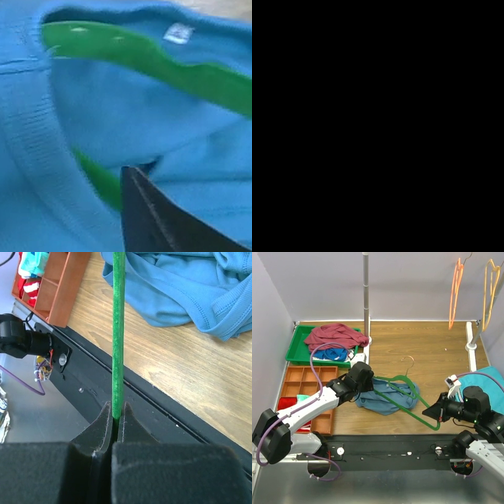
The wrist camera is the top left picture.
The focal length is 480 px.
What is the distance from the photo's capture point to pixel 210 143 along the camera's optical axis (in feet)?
0.83

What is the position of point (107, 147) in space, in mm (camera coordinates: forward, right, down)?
(226, -9, 10)

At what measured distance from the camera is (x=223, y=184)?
0.25 m

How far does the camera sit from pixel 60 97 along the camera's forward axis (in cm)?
22.2

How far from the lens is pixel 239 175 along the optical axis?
0.858 feet

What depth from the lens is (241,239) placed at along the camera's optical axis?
0.851 feet

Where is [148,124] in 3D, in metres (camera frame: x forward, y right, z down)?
(0.232, 0.010, -0.001)

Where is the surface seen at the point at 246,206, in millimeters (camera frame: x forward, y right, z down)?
(254, 61, 41)

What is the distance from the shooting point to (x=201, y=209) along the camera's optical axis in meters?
0.24

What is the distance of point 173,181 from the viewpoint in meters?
0.24

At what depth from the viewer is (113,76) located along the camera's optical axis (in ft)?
0.76

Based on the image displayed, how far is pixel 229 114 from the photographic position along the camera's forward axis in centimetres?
24.8
